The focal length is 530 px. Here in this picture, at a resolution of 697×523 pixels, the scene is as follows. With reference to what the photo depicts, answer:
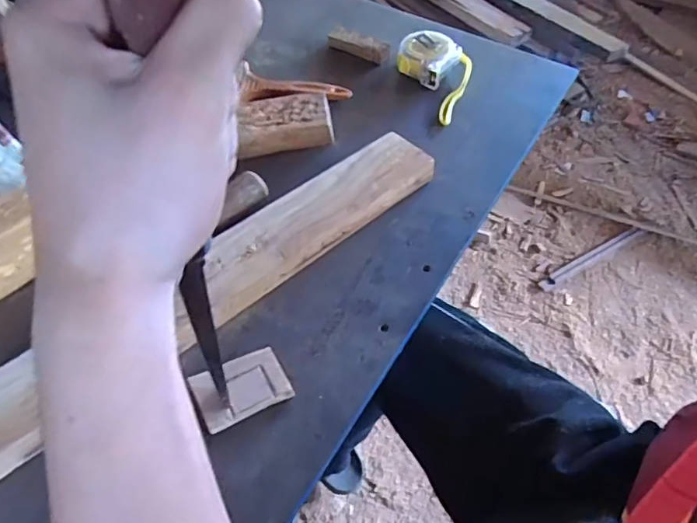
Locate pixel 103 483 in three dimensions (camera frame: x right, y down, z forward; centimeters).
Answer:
(-7.2, 6.6, 16.6)

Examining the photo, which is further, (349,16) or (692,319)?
(692,319)

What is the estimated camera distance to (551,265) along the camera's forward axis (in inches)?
54.27

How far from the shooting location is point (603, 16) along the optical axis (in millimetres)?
2077

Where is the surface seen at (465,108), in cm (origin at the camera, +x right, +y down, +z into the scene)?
(13.3, -17.2, 58.2)

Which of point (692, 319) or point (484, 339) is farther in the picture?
point (692, 319)

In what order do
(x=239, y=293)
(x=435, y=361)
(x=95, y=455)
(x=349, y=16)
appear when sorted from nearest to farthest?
(x=95, y=455) → (x=239, y=293) → (x=435, y=361) → (x=349, y=16)

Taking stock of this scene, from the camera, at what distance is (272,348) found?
40.9 centimetres

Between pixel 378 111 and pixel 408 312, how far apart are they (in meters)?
0.250

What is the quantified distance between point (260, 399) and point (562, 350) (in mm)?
1018

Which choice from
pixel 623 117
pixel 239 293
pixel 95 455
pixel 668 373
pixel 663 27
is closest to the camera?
pixel 95 455

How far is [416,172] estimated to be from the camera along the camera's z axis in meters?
0.495

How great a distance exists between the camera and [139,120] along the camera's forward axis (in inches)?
6.16

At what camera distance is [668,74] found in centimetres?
181.1

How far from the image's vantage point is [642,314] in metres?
1.266

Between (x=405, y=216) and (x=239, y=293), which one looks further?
(x=405, y=216)

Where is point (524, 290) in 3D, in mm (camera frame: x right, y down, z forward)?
(459, 75, 1322)

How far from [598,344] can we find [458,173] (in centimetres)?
90.3

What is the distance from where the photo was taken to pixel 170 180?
0.163 m

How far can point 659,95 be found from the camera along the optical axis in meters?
1.759

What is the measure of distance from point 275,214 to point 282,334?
10.7 cm

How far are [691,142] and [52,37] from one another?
193.0 centimetres

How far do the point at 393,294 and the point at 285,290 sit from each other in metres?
0.089
